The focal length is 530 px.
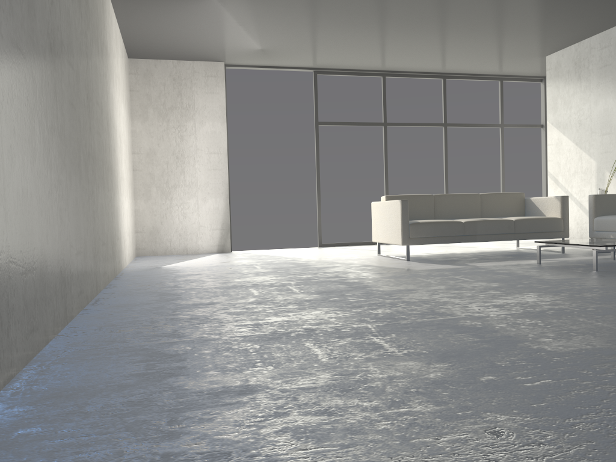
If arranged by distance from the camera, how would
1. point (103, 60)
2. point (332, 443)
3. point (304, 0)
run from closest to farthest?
point (332, 443) < point (103, 60) < point (304, 0)

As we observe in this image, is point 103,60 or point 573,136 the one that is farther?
point 573,136

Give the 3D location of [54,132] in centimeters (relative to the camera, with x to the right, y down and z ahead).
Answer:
(-113, -44, 237)

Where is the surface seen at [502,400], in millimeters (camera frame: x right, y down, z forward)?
(489, 428, 1345)

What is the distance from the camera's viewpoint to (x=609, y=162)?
6.19 metres

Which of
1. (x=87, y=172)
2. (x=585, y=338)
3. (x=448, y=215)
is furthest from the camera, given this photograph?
(x=448, y=215)

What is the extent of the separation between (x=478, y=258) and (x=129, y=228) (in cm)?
376

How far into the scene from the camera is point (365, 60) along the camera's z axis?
7.11 metres

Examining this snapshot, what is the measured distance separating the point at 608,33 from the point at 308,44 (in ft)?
11.3

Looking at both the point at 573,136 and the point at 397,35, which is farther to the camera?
the point at 573,136

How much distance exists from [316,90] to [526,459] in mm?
6882

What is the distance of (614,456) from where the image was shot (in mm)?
1032

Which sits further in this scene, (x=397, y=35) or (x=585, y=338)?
(x=397, y=35)

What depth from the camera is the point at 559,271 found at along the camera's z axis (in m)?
3.96

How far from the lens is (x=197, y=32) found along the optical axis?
230 inches

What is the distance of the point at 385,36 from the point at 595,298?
4290mm

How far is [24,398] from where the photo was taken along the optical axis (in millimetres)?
1471

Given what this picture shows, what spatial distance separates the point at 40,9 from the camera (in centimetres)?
219

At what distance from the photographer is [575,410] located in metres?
1.27

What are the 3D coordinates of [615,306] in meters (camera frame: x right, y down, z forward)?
(1.46, 0.36, 2.54)

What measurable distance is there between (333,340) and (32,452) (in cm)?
114

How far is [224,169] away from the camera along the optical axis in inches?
277

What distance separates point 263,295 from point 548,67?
585 cm
